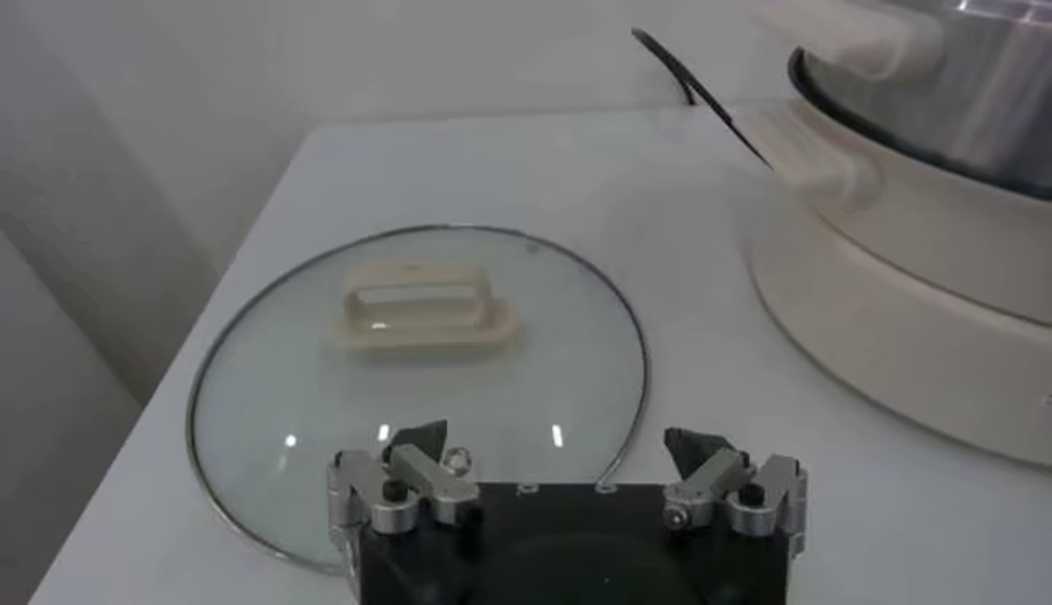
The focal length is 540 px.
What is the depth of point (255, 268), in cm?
41.4
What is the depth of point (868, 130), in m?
0.24
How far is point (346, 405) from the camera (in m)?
0.31
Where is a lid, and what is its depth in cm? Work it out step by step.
Location: (457, 324)
Opposite edges: (191, 458), (630, 309)
Size in the image = √((630 − 191)² + (458 − 309)²) = 464 px
Real size ≈ 26.9 cm
Distance = focal length × real size / size in the image = 540 × 26.9 / 464 = 31.3 cm
